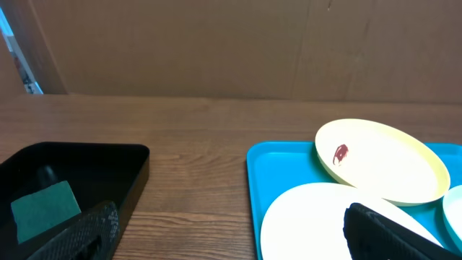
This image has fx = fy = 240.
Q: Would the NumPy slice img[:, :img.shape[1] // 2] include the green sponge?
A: Yes.
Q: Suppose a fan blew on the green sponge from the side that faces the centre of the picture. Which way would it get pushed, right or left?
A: Left.
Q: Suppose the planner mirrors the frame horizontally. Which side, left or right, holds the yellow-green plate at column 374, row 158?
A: Left.
